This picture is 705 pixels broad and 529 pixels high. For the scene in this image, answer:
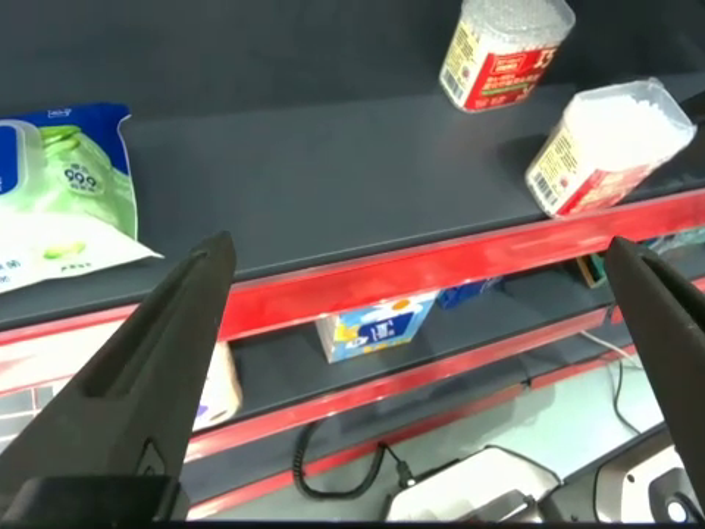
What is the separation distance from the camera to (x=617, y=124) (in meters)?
0.325

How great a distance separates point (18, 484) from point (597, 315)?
0.928 m

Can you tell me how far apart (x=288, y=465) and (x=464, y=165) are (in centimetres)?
86.0

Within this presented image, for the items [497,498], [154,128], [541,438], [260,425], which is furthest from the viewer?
[541,438]

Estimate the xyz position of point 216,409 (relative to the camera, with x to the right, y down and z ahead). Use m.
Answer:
(-0.167, 0.180, 0.618)

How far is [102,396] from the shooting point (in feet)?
0.283

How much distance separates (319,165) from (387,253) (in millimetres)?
86

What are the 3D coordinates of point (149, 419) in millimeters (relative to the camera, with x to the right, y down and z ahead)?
(-34, 27, 86)

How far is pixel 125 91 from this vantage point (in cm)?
38.1

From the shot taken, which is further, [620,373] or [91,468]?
[620,373]

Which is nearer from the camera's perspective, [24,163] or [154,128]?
[24,163]

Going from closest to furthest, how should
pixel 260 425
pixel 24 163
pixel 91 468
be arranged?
pixel 91 468, pixel 24 163, pixel 260 425

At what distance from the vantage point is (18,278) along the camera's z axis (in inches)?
10.92

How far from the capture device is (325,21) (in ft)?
1.478

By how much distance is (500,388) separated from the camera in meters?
1.128

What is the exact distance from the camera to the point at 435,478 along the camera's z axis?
0.935 m

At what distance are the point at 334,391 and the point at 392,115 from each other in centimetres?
43.6

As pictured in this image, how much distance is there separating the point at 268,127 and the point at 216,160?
0.050m

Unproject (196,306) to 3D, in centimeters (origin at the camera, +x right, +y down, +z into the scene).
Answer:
(-3.4, 0.9, 10.9)

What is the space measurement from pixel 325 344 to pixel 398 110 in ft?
1.234

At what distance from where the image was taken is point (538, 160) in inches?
14.46

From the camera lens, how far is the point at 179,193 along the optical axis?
0.344 m

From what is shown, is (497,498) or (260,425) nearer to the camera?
(260,425)
